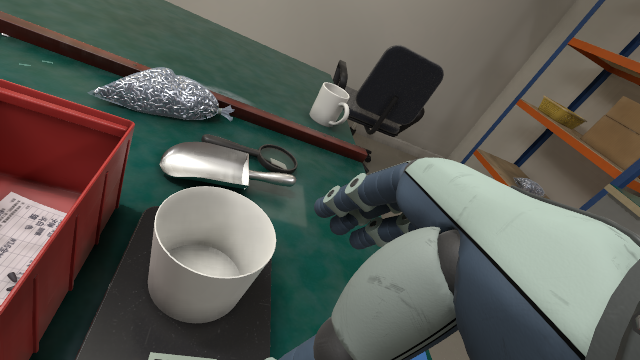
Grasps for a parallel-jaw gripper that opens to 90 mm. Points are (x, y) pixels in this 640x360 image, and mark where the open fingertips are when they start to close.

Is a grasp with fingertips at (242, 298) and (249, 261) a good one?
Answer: No

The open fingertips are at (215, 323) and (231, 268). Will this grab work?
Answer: Yes

